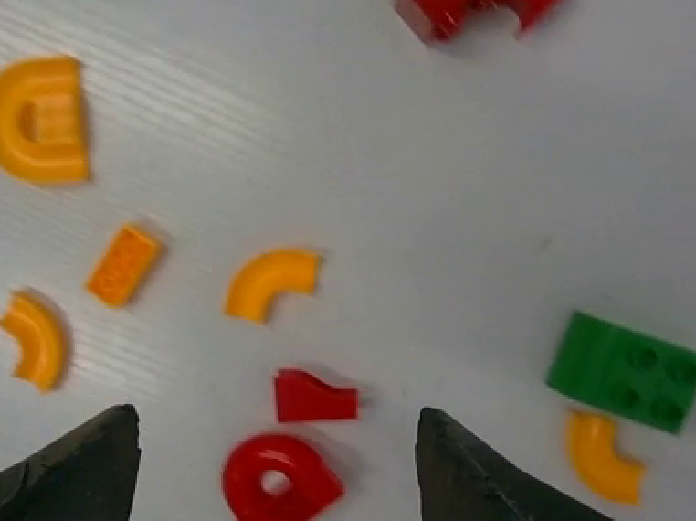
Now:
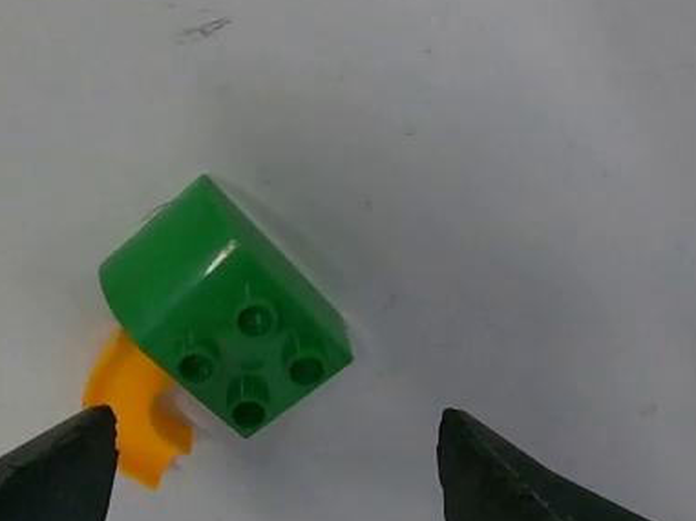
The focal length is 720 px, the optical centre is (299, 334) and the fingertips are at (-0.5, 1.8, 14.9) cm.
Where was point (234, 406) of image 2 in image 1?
[662, 413]
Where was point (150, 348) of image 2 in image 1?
[596, 402]
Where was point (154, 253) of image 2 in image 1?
[573, 354]
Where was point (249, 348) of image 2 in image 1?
[651, 377]
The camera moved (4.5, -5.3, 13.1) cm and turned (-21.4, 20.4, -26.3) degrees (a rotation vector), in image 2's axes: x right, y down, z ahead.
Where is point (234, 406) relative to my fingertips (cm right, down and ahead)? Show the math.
In image 1: (662, 413)
Lens distortion: small
Corrected for the turn = (662, 413) rotated by (21.4, -20.4, 26.3) degrees = (379, 236)
Disparity in y = 236 - 406 = -170 px
Pixels from centre = 236 - 334 = -98 px
Depth = (focal length * move down - pixels from centre * move ahead) / disparity = (720 * (-5.3) - (-98) * 13.1) / (-170) = (-3816 - (-1283.8)) / (-170) = -2532.2 / (-170) = 14.9 cm
Right of the camera = (x - centre x) * depth / focal length = (234 - 299) * 14.9 / 720 = -1.3 cm
Down from the camera = (y - centre y) * depth / focal length = (406 - 334) * 14.9 / 720 = 1.5 cm
Offset = (right, down, depth) - fingertips = (-1.3, 1.5, 14.9) - (-0.5, 1.8, 14.9) = (-0.8, -0.3, 0.0) cm
Is that point where the fingertips would close? yes
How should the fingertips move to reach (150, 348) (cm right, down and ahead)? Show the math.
In image 1: (596, 402)
Lens distortion: small
Corrected for the turn = (596, 402) rotated by (21.4, -20.4, 26.3) degrees = (335, 202)
Disparity in x = 335 - 150 = 185 px
Pixels from centre = 335 - 299 = 36 px
Depth = (focal length * move right - pixels from centre * move ahead) / disparity = (720 * 4.5 - 36 * 13.1) / 185 = (3240 - 471.6) / 185 = 2768.4 / 185 = 15.0 cm
Right of the camera = (x - centre x) * depth / focal length = (150 - 299) * 15.0 / 720 = -3.1 cm
Down from the camera = (y - centre y) * depth / focal length = (348 - 334) * 15.0 / 720 = 0.3 cm
Offset = (right, down, depth) - fingertips = (-3.1, 0.3, 15.0) - (-0.5, 1.8, 14.9) = (-2.6, -1.5, 0.1) cm
Is that point where the fingertips would close? maybe
